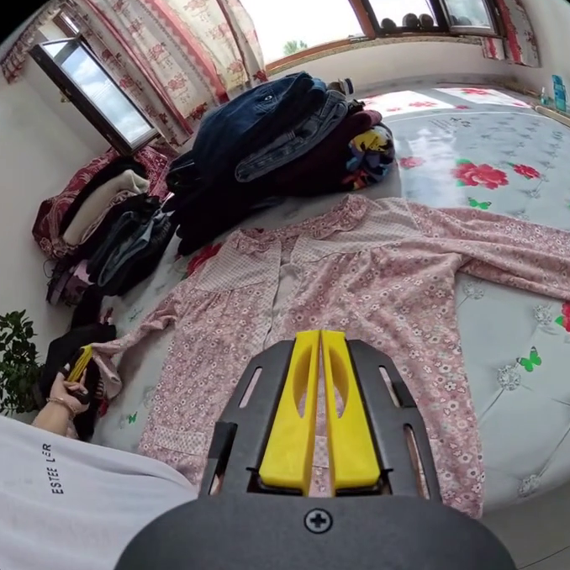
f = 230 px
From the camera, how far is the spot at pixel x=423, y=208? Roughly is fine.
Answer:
It's 381mm away.
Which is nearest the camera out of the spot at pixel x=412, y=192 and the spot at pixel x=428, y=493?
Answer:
It looks like the spot at pixel x=428, y=493 is nearer.
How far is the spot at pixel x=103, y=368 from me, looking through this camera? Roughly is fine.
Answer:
Estimated at 517mm.
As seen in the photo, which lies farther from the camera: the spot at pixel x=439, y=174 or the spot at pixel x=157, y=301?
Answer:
The spot at pixel x=157, y=301.
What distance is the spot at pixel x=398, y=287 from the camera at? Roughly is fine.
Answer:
316mm from the camera.
